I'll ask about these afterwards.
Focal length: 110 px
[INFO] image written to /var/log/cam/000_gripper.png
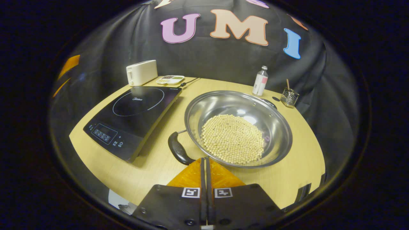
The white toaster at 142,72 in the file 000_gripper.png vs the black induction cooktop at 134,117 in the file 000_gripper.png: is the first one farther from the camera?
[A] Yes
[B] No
A
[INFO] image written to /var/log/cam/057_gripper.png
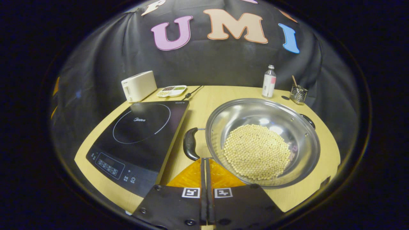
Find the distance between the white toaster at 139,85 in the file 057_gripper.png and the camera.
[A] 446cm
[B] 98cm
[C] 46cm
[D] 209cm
C
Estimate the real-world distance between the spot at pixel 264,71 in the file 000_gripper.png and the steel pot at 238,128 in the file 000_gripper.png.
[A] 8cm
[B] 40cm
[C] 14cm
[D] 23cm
B
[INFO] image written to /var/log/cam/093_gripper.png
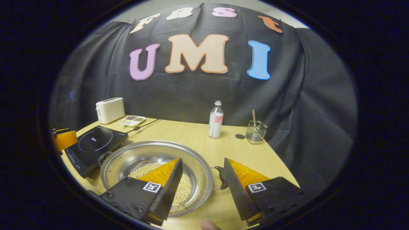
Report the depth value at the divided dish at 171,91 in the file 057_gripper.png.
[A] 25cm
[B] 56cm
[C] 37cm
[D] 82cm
B
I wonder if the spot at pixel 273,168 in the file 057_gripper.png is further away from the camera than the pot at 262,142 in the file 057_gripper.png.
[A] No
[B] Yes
A
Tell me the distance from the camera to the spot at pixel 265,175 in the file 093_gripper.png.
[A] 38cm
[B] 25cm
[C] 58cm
B
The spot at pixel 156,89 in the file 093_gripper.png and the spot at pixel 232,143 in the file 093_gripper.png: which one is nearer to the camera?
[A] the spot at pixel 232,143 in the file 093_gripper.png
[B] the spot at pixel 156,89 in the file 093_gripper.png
A
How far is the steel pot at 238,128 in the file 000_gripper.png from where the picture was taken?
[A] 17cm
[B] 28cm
B
